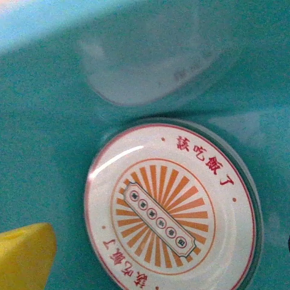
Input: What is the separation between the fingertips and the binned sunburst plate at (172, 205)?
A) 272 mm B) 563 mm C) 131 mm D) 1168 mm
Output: C) 131 mm
